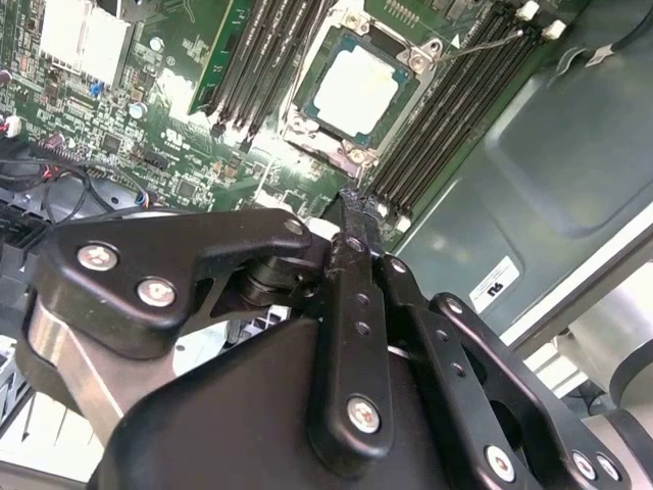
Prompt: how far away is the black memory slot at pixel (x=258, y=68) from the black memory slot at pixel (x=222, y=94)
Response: Estimated: 2.9 cm.

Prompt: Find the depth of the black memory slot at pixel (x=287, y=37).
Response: The depth is 24.2 cm.

